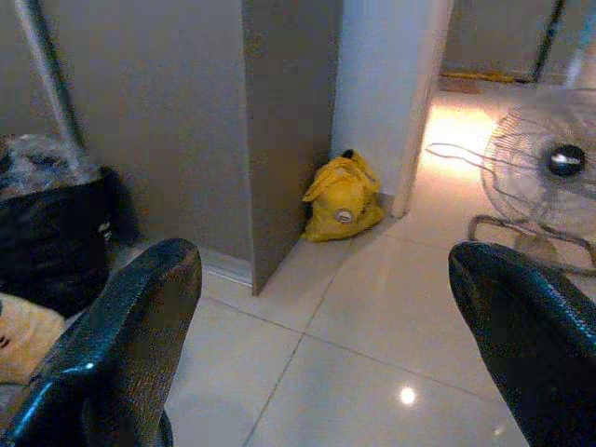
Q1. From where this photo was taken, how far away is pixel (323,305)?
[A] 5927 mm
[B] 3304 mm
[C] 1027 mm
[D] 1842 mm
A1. C

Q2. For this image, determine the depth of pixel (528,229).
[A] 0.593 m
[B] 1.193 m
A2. B

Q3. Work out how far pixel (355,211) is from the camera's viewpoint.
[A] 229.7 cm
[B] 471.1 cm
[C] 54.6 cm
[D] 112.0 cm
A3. D

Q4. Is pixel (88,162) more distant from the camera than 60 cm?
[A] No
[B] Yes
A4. B

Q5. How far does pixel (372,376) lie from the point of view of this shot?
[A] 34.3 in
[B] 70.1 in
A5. A

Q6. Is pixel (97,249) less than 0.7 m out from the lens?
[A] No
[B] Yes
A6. A

